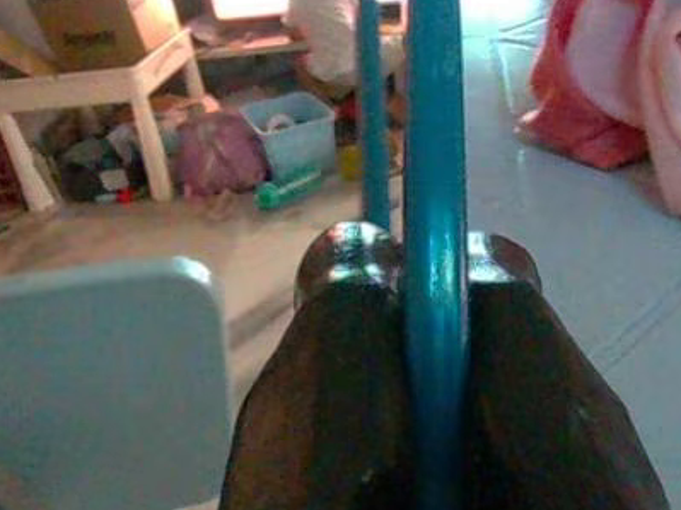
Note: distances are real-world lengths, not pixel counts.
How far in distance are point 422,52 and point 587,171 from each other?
0.555 feet

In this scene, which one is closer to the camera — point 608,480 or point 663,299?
point 608,480

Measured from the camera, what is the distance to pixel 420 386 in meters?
0.068

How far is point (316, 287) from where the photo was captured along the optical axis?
0.079 metres

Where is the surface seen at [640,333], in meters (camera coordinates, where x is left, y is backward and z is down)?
(-0.073, -0.165, 0.019)

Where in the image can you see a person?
(325,5)

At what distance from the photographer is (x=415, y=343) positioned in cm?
6.9

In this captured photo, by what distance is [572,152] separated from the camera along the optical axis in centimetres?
25.8

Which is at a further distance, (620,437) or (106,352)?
(106,352)

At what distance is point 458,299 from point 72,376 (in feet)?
1.390

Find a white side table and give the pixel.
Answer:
(91, 94)

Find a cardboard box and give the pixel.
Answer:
(104, 19)

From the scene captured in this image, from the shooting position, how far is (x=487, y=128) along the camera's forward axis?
0.901 feet

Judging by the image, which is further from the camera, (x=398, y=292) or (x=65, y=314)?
(x=65, y=314)

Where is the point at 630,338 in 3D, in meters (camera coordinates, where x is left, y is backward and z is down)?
(-0.070, -0.164, 0.020)

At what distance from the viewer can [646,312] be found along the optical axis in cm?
17.0

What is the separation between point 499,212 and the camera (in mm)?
220

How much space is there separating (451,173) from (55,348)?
41.6 centimetres

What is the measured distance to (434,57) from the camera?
0.258 feet

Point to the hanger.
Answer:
(430, 154)

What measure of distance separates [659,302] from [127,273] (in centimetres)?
33.4
